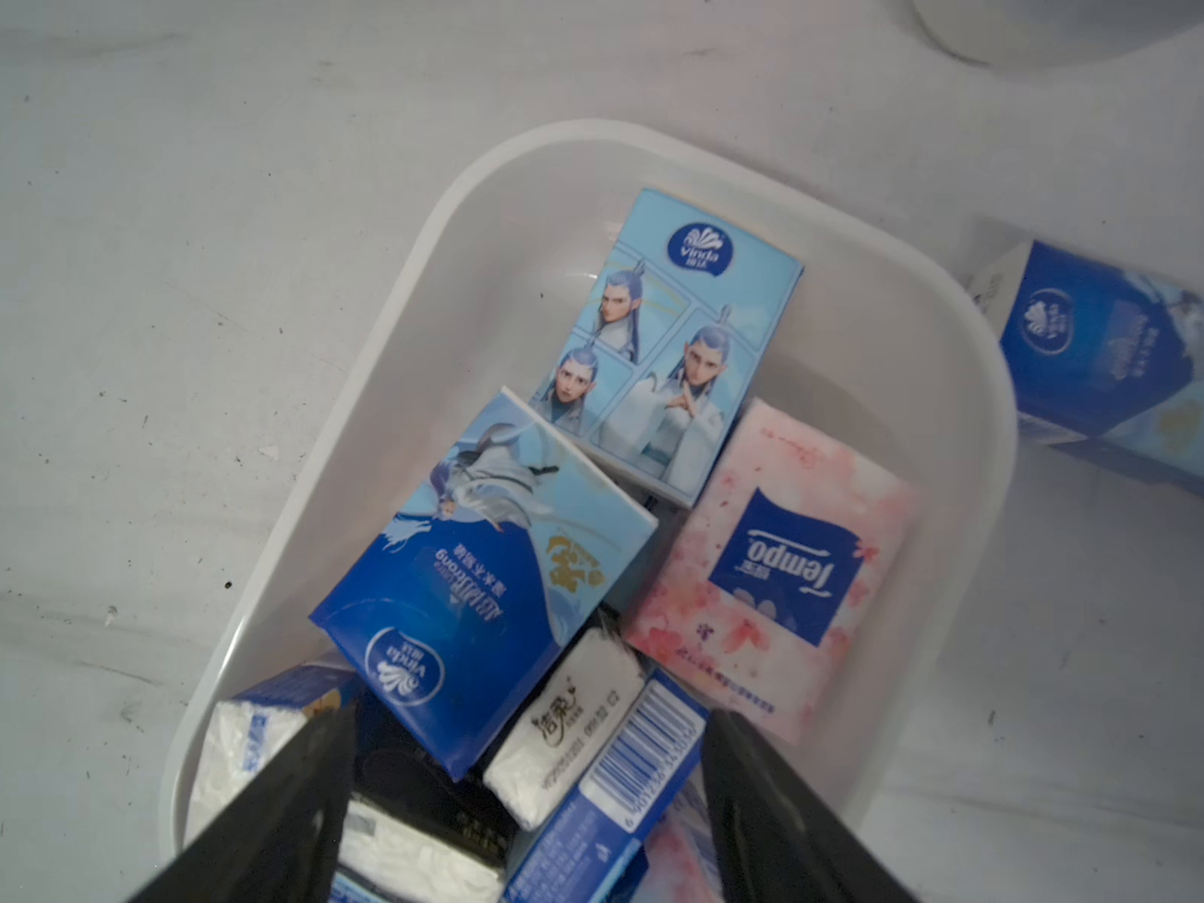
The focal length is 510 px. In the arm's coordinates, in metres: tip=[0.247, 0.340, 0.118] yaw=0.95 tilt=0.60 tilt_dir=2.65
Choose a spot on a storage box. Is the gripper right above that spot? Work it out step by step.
Storage box: at (944, 352)
Going straight down, the gripper lands at: (543, 691)
Gap right in the picture: about 0.106 m
Gap up in the picture: about 0.081 m
Picture right, in the arm's axes = (cos(yaw), sin(yaw)) = (cos(0.95), sin(0.95)) = (0.582, 0.813)
Picture up, in the arm's axes = (-sin(yaw), cos(yaw)) = (-0.813, 0.582)
Move = gap right * picture right + gap up * picture up = 0.106 * (0.582, 0.813) + 0.081 * (-0.813, 0.582) = (-0.004, 0.133) m
Goal = tip + move = (0.247, 0.340) + (-0.004, 0.133) = (0.243, 0.473) m
Distance to move = sqrt((-0.004)^2 + 0.133^2) = 0.133 m
Lined up (within 0.02 m)? 0.133 >= 0.02, so no
